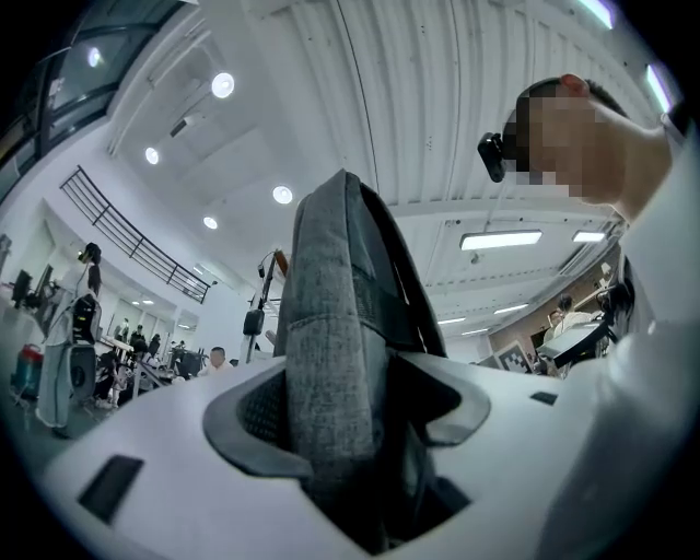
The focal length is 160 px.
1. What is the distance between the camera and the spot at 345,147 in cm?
119.9 cm
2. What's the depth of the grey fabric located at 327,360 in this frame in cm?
7.6 cm
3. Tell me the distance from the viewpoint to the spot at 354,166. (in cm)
134.9 cm
